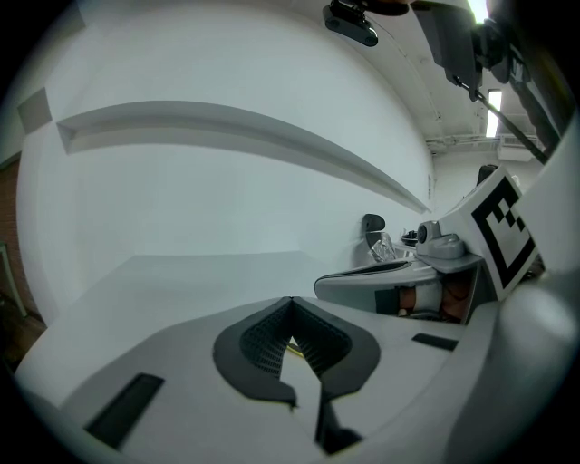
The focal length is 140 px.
Looking through the camera, the point at column 314, row 268 is about 667 millimetres away.
In camera coordinates, the point at column 320, row 273 has a depth of 618 millimetres.
The distance between the camera and the point at column 172, row 239 comes out to 576 millimetres.
